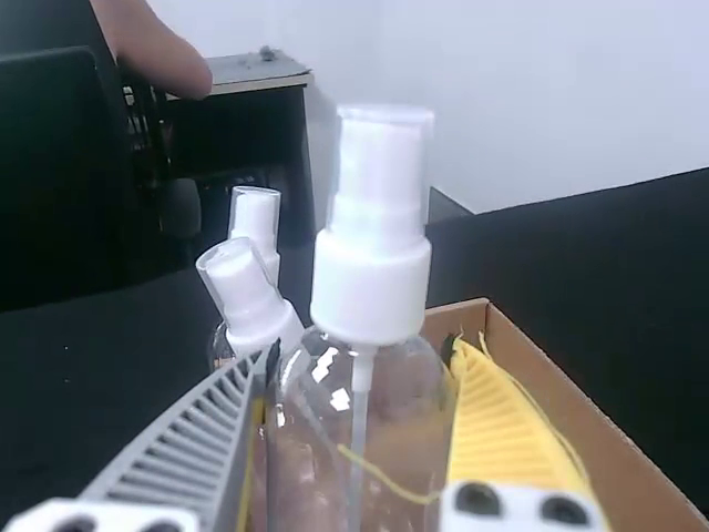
Operator: Distance to the desk at [250, 73] exceeds distance to the spot at [532, 45] by how much?
A) 472 mm
B) 234 mm
Robot: A
Operator: Quick one: depth of the spot at [701, 121]?
A) 1351 mm
B) 152 mm
C) 315 mm
D) 652 mm
Robot: D
Operator: Give an estimate of the distance between the desk at [250, 73] and the spot at [261, 85].
A) 28 mm
B) 137 mm
C) 80 mm
D) 47 mm
Robot: C
Operator: How far does the camera sit from the spot at [261, 85]?
A) 902 mm
B) 1332 mm
Robot: B
Operator: Say whether the spot at [389, 407] is located less than 200 mm from the camera that shot this.
A) Yes
B) No
Robot: A
Operator: Between the spot at [464, 143] and the spot at [206, 353], which is at greater depth?
A) the spot at [206, 353]
B) the spot at [464, 143]
Robot: B
Operator: From this vantage point, how far off is the spot at [433, 48]?
A) 3539 mm
B) 2080 mm
C) 1222 mm
D) 6023 mm
Robot: C
